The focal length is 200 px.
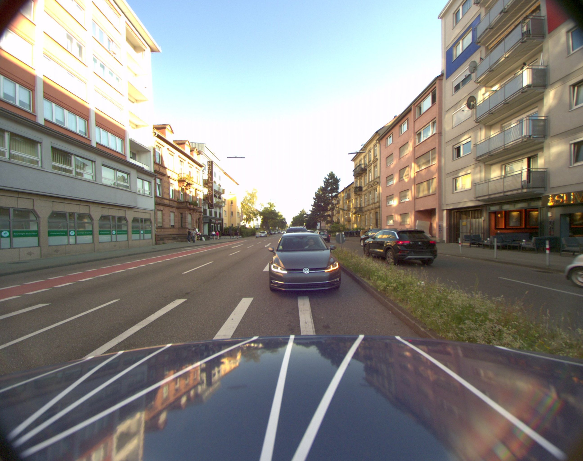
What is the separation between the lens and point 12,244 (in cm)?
1141

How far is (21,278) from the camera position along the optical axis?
8.73m

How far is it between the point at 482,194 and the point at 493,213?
2.05m

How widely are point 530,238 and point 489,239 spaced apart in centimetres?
214

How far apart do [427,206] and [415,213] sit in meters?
2.02

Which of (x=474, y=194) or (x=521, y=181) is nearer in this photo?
(x=521, y=181)

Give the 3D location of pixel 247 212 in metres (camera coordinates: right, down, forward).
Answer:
(-12.64, -5.76, 57.65)

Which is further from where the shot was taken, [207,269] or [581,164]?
[581,164]

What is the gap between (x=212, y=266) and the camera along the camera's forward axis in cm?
1004

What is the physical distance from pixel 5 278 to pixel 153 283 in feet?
25.2

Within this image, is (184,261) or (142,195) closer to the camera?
(184,261)

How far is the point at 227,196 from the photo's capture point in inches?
2001

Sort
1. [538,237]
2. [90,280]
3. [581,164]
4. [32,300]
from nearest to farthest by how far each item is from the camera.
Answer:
[32,300]
[90,280]
[581,164]
[538,237]

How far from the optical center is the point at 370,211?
36020mm

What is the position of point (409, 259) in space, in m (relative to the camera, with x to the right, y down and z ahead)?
(4.26, 0.98, 7.49)

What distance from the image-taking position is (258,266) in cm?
969

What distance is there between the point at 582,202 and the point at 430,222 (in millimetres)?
12913

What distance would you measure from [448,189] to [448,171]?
1.57 meters

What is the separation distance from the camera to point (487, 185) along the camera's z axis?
13.9m

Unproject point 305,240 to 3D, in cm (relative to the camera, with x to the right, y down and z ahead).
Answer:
(38, 23, 626)

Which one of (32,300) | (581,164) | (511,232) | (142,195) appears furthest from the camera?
(142,195)

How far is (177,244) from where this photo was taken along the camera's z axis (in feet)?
82.9

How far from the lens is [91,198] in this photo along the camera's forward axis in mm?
15546
